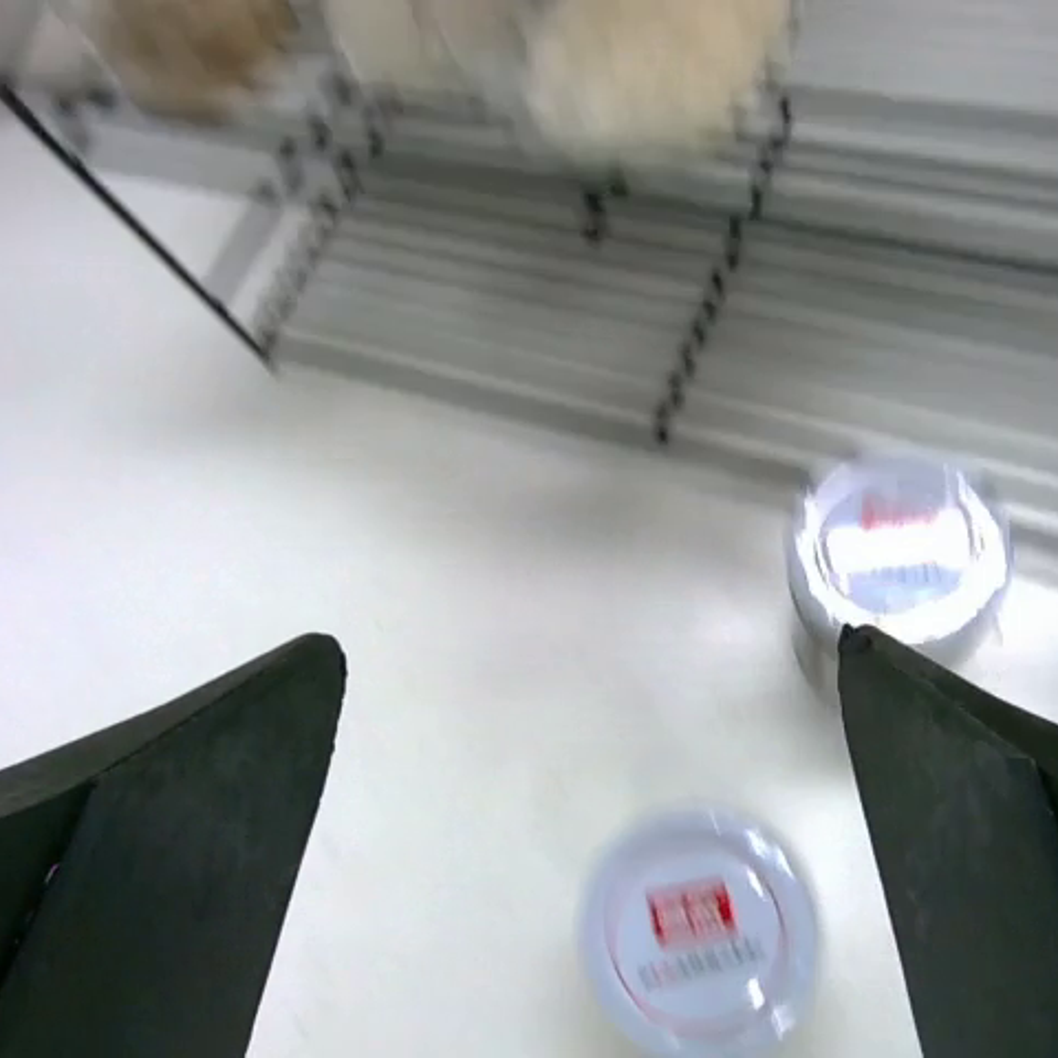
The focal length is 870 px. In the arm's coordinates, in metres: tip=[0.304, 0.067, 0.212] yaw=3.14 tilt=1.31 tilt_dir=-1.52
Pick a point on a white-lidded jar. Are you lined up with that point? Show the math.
White-lidded jar: pixel (699, 937)
Where the gripper would land if it went straight down: (720, 801)
Gap right in the picture ≈ 0.002 m
Gap up in the picture ≈ -0.046 m
Picture right, in the arm's axes = (cos(yaw), sin(yaw)) = (cos(3.14), sin(3.14)) = (-1.000, 0.002)
Picture up, in the arm's axes = (-sin(yaw), cos(yaw)) = (-0.002, -1.000)
Move = gap right × picture right + gap up × picture up = 0.002 × (-1.000, 0.002) + (-0.046) × (-0.002, -1.000) = (-0.002, 0.046) m
Target = tip + move = (0.304, 0.067) + (-0.002, 0.046) = (0.302, 0.113) m
Distance to move = √((-0.002)² + 0.046²) = 0.046 m
Lined up (within 0.02 m)? 0.046 ≥ 0.02, so no
